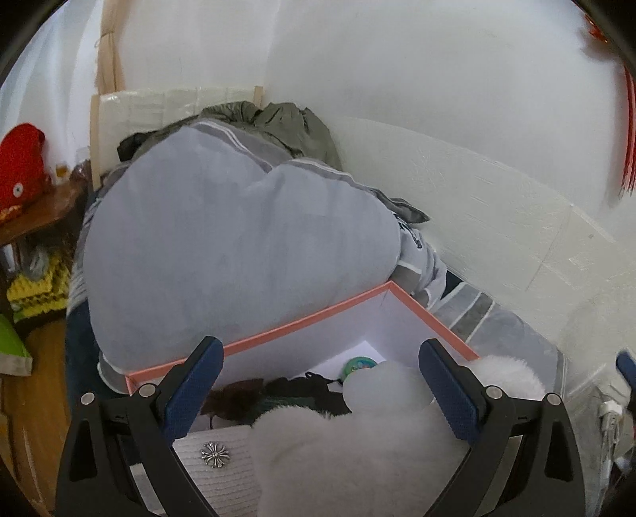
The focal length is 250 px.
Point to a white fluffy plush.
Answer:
(358,438)

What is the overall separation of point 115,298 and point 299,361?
22.5 cm

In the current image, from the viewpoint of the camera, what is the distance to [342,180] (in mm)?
294

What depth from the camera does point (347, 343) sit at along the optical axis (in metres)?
0.361

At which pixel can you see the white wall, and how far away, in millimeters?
(398,80), 579 millimeters

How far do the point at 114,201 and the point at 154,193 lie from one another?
0.146 ft

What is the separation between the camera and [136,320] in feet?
0.493

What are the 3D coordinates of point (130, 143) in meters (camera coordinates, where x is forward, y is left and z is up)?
(0.714, 0.798, 0.533)

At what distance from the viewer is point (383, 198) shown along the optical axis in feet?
1.976

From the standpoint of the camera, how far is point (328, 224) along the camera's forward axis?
0.803 ft

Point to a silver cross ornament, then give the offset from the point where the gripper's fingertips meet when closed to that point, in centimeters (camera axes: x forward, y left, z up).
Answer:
(215, 454), offset (0.1, 7.6, -10.3)

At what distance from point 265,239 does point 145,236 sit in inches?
4.07

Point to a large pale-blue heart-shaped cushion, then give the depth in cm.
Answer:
[239, 247], 19.3 cm

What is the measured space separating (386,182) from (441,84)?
38.2cm

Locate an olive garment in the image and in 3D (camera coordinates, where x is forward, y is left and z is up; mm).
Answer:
[294,123], at (771, 85, 521)

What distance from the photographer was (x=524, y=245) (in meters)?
0.467

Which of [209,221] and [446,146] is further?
[446,146]

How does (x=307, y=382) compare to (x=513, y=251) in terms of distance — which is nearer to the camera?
(x=307, y=382)

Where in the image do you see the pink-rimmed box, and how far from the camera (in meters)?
[354, 306], 0.298 meters

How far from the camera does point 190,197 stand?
0.181 metres

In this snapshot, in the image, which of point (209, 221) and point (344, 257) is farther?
point (344, 257)

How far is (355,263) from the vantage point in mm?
267

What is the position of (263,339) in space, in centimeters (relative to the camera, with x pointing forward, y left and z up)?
(22.3, 5.2, -6.7)
